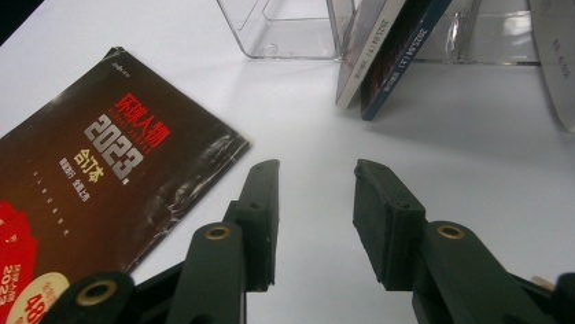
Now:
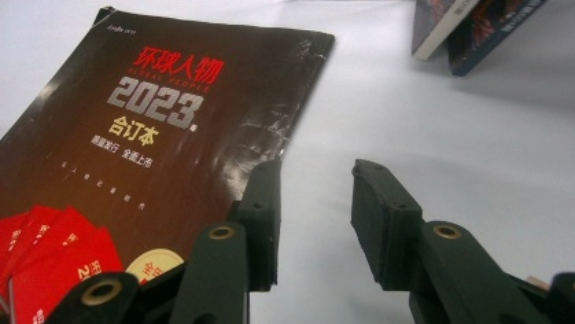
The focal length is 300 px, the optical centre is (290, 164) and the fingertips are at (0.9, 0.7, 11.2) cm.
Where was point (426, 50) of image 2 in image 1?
[344, 101]
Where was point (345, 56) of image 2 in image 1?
[289, 105]
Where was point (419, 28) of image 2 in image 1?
[339, 85]
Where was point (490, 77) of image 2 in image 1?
[392, 121]
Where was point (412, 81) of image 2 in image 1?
[337, 125]
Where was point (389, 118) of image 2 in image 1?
[318, 153]
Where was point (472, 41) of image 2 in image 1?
[371, 96]
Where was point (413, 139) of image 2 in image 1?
[335, 169]
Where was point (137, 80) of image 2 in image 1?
[110, 121]
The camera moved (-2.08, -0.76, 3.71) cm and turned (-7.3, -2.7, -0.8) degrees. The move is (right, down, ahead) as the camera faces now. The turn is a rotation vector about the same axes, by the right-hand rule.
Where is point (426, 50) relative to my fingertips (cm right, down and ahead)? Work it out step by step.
Match in image 1: (344, 101)
Lens distortion: small
With the camera's turn undone = (344, 101) rotated by (7.3, 2.7, 0.8) degrees = (362, 60)
Shift in x = 362 − 426 = -64 px
Pixels from centre = 362 − 290 = 72 px
Depth = (focal length × move right − pixels from centre × move ahead) ÷ shift = (300 × (-2.08) − 72 × 3.71) ÷ (-64) = (-624 − 267.12) ÷ (-64) = -891.12 ÷ (-64) = 13.9 cm
Right of the camera = (x − centre x) × depth ÷ focal length = (426 − 290) × 13.9 ÷ 300 = 6.3 cm
Down from the camera = (y − centre y) × depth ÷ focal length = (50 − 164) × 13.9 ÷ 300 = -5.3 cm
Offset = (right, down, depth) − fingertips = (6.3, -5.3, 13.9) − (0.9, 0.7, 11.2) = (5.4, -6.0, 2.7) cm
Would closing now pinch that exact spot? no
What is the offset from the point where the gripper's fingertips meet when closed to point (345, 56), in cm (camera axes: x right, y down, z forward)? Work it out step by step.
Match in image 1: (289, 105)
Lens distortion: small
With the camera's turn undone = (289, 105) rotated by (7.3, 2.7, 0.8) degrees = (304, 64)
Shift in x = 304 − 345 = -41 px
Pixels from centre = 304 − 290 = 14 px
Depth = (focal length × move right − pixels from centre × move ahead) ÷ shift = (300 × (-2.08) − 14 × 3.71) ÷ (-41) = (-624 − 51.94) ÷ (-41) = -675.94 ÷ (-41) = 16.5 cm
Right of the camera = (x − centre x) × depth ÷ focal length = (345 − 290) × 16.5 ÷ 300 = 3.0 cm
Down from the camera = (y − centre y) × depth ÷ focal length = (56 − 164) × 16.5 ÷ 300 = -5.9 cm
Offset = (right, down, depth) − fingertips = (3.0, -5.9, 16.5) − (0.9, 0.7, 11.2) = (2.1, -6.6, 5.3) cm
Would closing now pinch that exact spot? no
